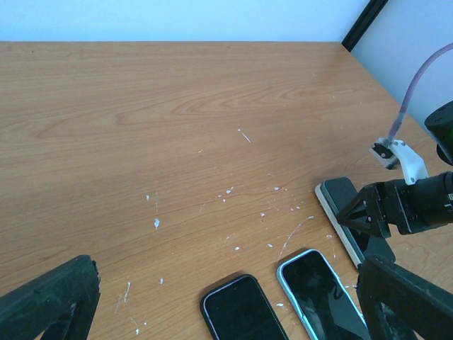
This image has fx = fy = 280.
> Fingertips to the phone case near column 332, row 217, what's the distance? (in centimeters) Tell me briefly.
The fingertips are 36.6 cm from the phone case near column 332, row 217.
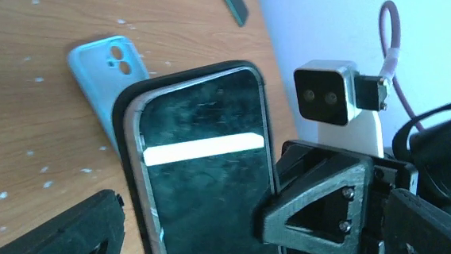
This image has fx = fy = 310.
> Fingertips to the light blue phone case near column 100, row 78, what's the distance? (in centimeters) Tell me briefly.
The fingertips are 25.4 cm from the light blue phone case near column 100, row 78.
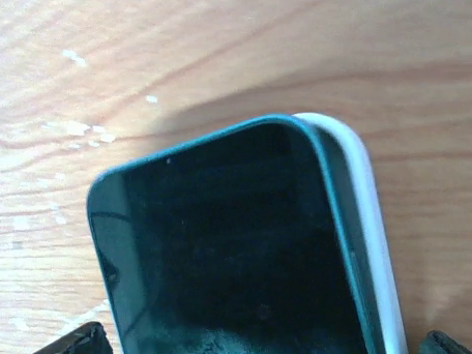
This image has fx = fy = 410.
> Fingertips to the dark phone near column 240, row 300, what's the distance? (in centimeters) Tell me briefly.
The fingertips are 1.2 cm from the dark phone near column 240, row 300.
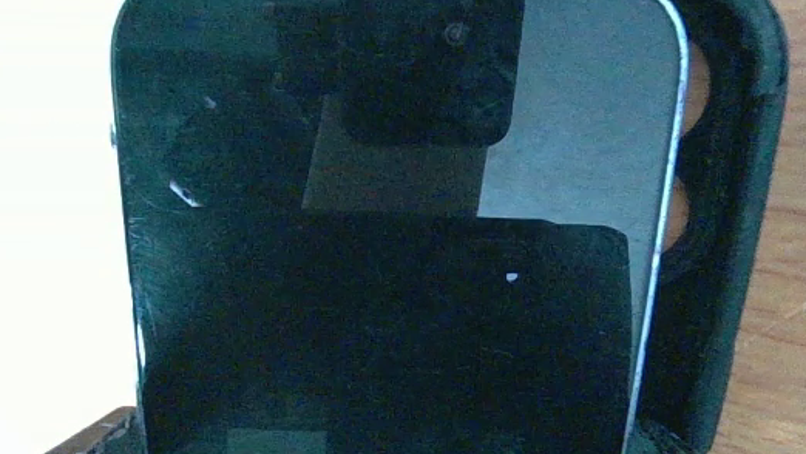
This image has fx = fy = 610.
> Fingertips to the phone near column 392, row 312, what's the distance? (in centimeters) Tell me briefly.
The fingertips are 2.6 cm from the phone near column 392, row 312.
